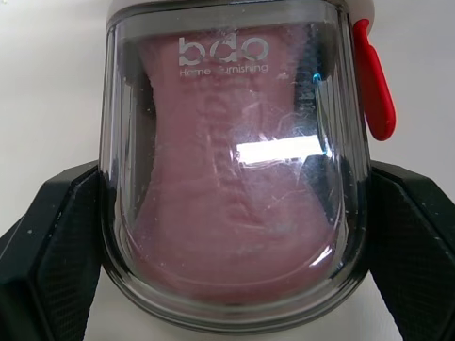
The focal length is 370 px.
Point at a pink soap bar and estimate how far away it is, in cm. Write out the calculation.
Position in the image: (232, 229)
Edge pixels: (217, 33), (238, 303)
Span in pixels = √((238 - 217)² + (303 - 33)²) = 271 px
Physical span ≈ 6.0 cm
Distance = focal length · physical span / span in pixels = 370 · 6.0 / 271 = 8.2 cm
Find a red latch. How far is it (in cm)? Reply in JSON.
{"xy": [379, 107], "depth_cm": 8.9}
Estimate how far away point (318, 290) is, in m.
0.074
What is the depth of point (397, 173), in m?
0.081
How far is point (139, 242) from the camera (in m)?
0.078
